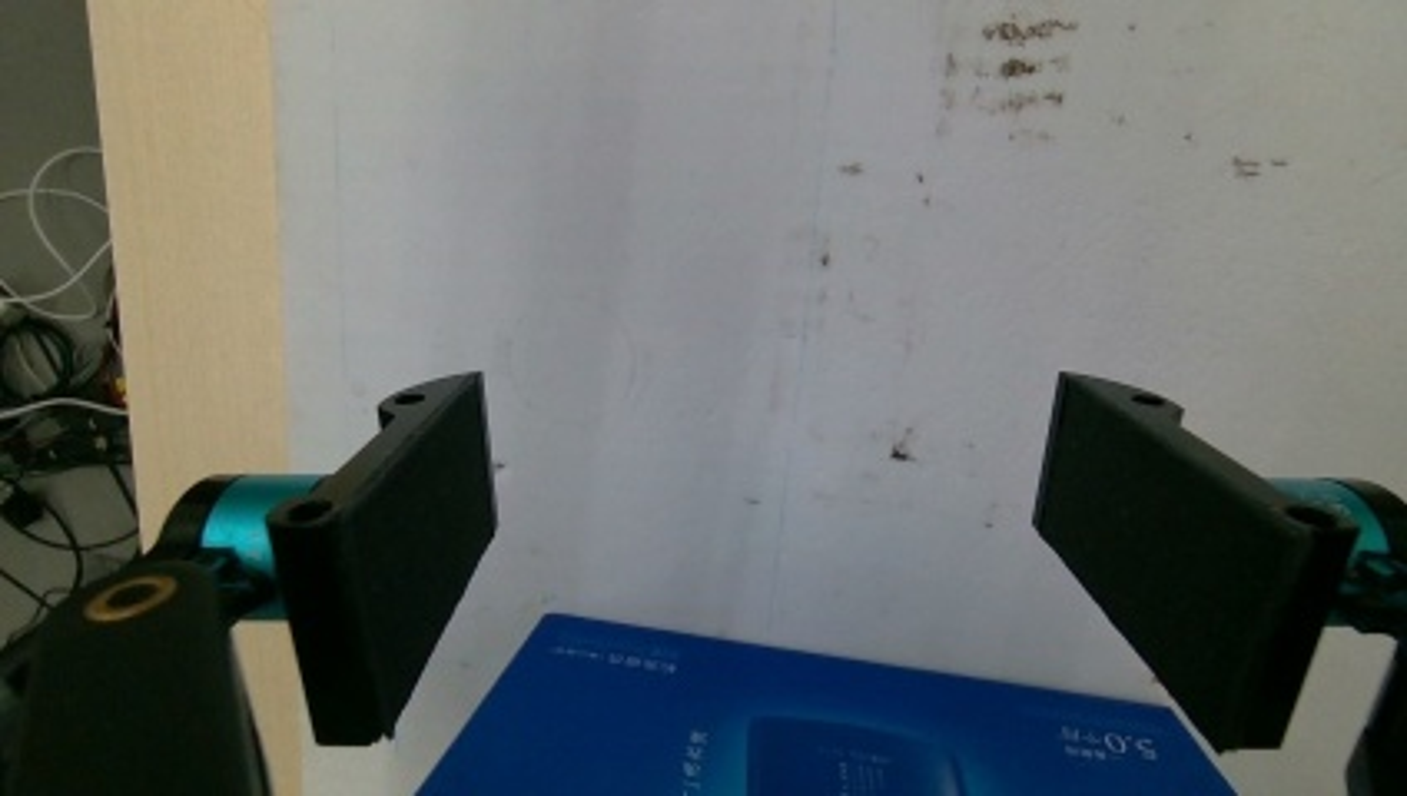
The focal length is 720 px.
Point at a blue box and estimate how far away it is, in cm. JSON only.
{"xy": [628, 711], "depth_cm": 24.0}
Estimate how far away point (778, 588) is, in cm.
28.2
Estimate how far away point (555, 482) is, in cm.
28.5
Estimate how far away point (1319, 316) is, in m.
0.238
